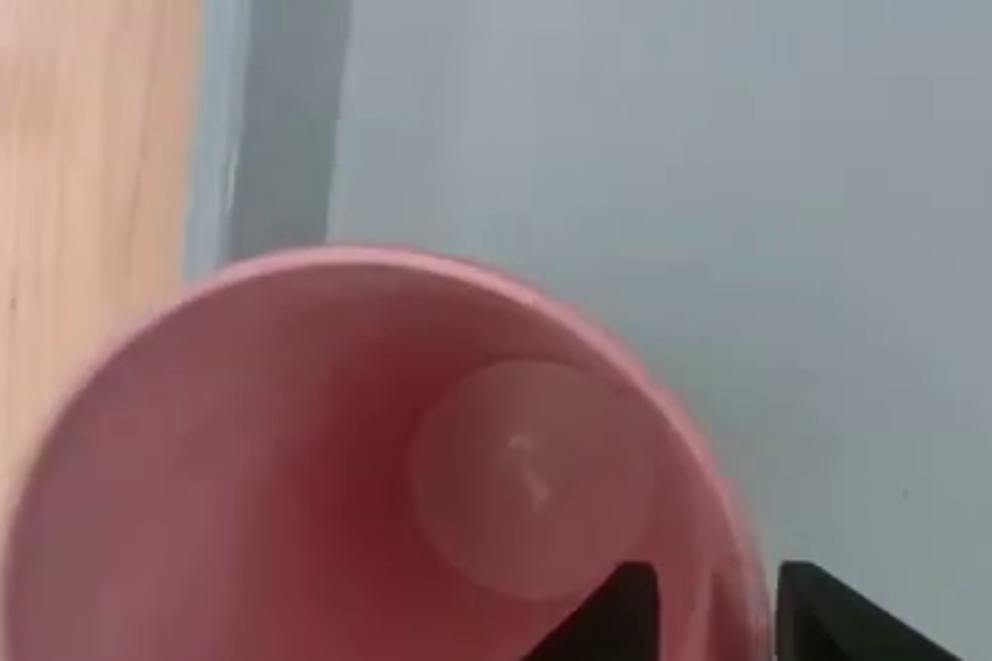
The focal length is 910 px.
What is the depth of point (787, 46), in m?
0.185
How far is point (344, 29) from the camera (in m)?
0.185
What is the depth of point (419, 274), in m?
0.089
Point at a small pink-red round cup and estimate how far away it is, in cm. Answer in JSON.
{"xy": [372, 456], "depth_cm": 15.2}
